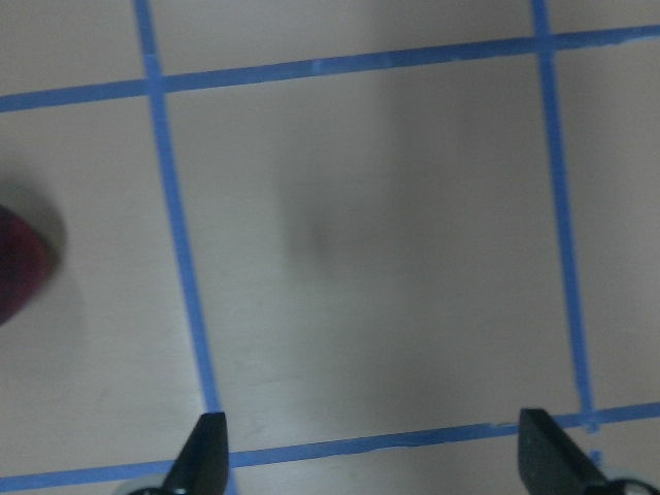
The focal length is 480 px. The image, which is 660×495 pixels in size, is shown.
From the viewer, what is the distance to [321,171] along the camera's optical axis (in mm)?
292

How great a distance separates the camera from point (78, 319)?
29.8 centimetres

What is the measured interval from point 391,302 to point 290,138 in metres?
0.119

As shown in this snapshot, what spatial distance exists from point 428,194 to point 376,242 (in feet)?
0.143

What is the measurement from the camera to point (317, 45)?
28.6 cm

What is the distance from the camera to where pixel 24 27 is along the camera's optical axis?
0.281m

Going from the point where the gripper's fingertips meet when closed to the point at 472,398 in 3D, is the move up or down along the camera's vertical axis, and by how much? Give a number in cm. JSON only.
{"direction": "down", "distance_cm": 3.8}

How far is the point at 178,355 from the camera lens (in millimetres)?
301

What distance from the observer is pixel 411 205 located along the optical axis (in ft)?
0.968

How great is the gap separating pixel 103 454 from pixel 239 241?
0.163m

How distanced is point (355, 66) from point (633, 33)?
0.170m

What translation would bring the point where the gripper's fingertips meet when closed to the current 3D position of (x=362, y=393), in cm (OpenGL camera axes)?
(0.7, -3.4, -14.5)

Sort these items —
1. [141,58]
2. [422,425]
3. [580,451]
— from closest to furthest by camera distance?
1. [580,451]
2. [141,58]
3. [422,425]

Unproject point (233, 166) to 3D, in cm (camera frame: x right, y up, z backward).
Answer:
(-6.0, 5.1, -29.1)

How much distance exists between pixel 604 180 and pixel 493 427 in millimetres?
170

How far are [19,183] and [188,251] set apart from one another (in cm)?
11.0

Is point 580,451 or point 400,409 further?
point 400,409

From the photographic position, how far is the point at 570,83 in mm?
290

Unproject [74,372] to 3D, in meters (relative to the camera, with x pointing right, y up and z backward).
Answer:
(-0.162, -0.078, -0.301)

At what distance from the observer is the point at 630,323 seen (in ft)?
0.996

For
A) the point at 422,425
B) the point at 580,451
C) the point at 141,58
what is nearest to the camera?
the point at 580,451

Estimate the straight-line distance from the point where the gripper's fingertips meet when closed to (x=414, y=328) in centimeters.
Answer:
14.7

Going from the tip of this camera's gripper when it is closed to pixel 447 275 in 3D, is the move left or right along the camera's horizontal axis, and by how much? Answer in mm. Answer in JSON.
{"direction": "right", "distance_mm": 59}

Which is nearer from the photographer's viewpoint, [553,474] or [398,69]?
[553,474]

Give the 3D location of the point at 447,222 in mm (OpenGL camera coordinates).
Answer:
(71, 17, -296)

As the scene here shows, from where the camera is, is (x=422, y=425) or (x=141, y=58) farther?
(x=422, y=425)

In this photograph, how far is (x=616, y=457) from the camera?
31.1 centimetres
